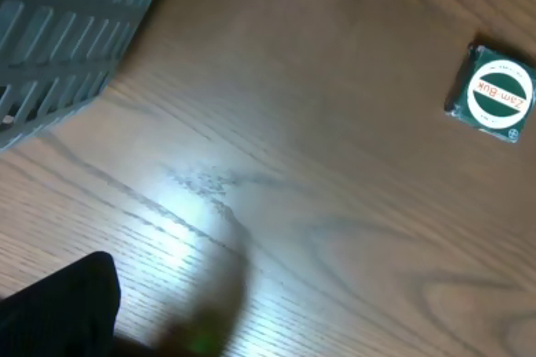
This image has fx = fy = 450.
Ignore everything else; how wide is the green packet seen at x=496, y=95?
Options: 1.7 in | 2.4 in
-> 2.4 in
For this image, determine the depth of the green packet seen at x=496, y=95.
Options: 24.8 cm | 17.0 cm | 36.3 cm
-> 36.3 cm
